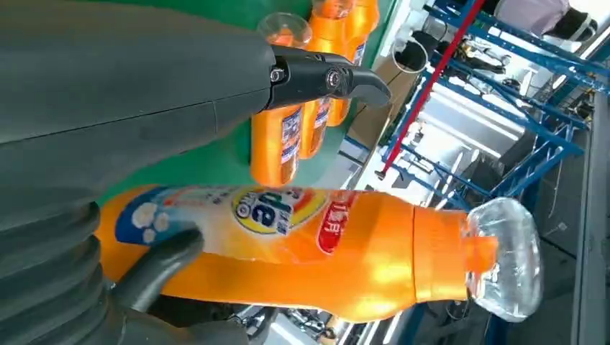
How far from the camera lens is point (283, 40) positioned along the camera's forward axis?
366mm

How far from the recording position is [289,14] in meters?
0.394

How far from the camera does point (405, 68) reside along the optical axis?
93.7 cm

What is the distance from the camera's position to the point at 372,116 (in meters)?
0.945
